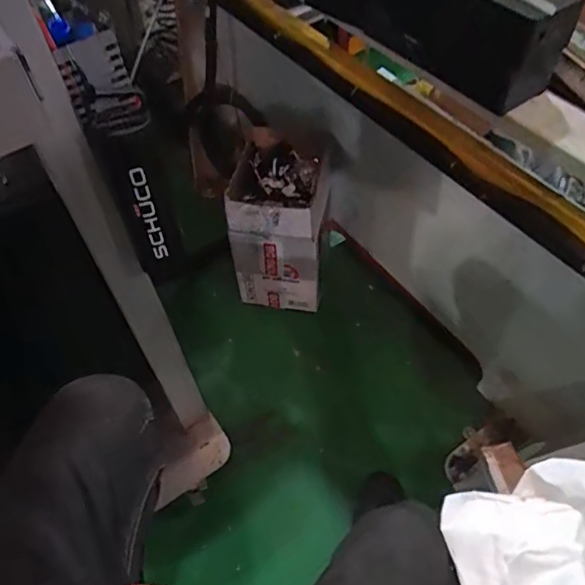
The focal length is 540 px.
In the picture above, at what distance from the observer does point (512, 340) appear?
122.4 centimetres

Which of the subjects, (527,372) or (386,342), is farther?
(386,342)

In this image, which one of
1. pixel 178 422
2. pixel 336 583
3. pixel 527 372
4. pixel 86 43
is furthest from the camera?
pixel 527 372

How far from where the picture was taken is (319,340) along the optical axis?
4.792 feet

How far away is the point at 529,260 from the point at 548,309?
0.401ft

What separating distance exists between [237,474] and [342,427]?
0.910 ft

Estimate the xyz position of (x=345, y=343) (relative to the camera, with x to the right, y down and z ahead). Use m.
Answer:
(0.143, 0.137, 1.445)

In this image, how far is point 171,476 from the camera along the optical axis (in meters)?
1.099

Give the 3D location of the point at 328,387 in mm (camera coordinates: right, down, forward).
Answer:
(93, 243, 1379)

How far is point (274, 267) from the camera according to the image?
1.387 metres

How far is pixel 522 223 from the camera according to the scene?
0.843 metres

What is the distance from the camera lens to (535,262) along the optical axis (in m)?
1.111

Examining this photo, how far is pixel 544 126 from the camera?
0.735 meters

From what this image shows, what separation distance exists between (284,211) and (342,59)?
0.329 metres

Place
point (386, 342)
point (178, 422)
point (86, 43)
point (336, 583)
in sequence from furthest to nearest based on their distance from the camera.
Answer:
1. point (386, 342)
2. point (178, 422)
3. point (86, 43)
4. point (336, 583)

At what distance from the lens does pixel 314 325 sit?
58.70 inches

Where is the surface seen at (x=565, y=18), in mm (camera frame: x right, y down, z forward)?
(334, -336, 660)

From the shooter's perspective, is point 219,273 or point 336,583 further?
point 219,273

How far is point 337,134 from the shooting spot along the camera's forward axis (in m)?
1.283

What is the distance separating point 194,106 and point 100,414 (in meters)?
1.220

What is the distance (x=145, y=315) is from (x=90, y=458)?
0.298 metres

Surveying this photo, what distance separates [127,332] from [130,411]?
295 mm
